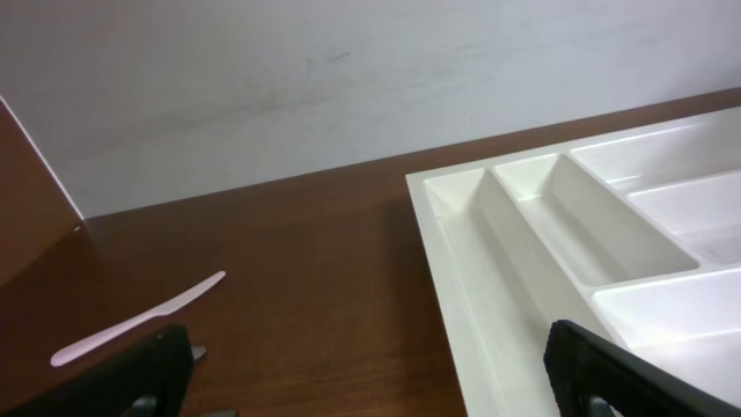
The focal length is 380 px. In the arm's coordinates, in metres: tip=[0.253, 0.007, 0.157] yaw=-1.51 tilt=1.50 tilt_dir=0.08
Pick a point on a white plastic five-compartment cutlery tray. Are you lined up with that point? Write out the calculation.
White plastic five-compartment cutlery tray: pixel (580, 229)
Where the gripper would land, going straight down: below the picture
Gap right in the picture ≈ 0.174 m
Gap up in the picture ≈ 0.243 m
Picture right, in the arm's axes = (cos(yaw), sin(yaw)) = (cos(-1.51), sin(-1.51)) = (0.061, -0.998)
Picture up, in the arm's axes = (-sin(yaw), cos(yaw)) = (0.998, 0.061)
Move = gap right · picture right + gap up · picture up = 0.174 · (0.061, -0.998) + 0.243 · (0.998, 0.061) = (0.253, -0.159) m
Goal = tip + move = (0.253, 0.007) + (0.253, -0.159) = (0.506, -0.152) m
Distance to move = √(0.253² + (-0.159)²) = 0.299 m
Lined up (within 0.02 m)? 0.299 ≥ 0.02, so no
